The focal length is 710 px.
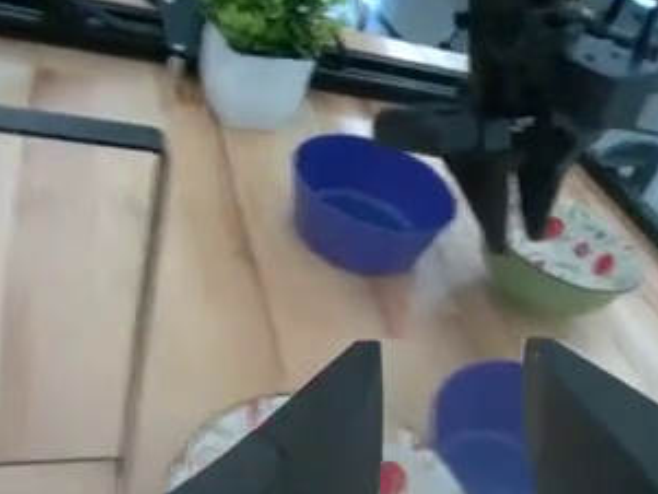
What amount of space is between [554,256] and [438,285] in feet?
0.368

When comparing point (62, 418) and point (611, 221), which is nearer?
point (62, 418)

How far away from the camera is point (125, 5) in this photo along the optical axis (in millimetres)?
682

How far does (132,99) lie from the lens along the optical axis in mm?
586

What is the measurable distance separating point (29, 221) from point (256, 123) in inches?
8.73

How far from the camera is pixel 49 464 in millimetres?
315

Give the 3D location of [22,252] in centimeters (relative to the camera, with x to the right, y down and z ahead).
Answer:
(-16.9, 0.3, 41.1)

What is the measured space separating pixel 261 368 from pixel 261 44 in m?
0.289

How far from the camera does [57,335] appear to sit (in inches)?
14.59

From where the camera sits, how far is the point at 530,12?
0.369 metres

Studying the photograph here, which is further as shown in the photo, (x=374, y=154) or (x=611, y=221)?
(x=611, y=221)

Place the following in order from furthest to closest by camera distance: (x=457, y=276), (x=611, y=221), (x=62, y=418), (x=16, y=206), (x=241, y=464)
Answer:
(x=611, y=221), (x=457, y=276), (x=16, y=206), (x=62, y=418), (x=241, y=464)

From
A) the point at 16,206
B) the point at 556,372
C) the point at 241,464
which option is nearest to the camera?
the point at 241,464

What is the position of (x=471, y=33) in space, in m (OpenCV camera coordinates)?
(0.081, -0.120, 0.392)

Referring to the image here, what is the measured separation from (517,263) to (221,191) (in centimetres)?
21.6

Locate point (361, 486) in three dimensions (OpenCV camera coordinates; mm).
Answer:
(4, 26, 76)

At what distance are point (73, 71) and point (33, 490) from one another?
0.422m

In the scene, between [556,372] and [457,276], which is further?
[457,276]

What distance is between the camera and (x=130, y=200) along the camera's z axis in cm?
47.8

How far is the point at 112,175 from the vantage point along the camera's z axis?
1.617 ft

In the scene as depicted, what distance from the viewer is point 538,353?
0.320 ft

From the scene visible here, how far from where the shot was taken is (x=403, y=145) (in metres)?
0.382

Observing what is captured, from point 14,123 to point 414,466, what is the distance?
0.671ft
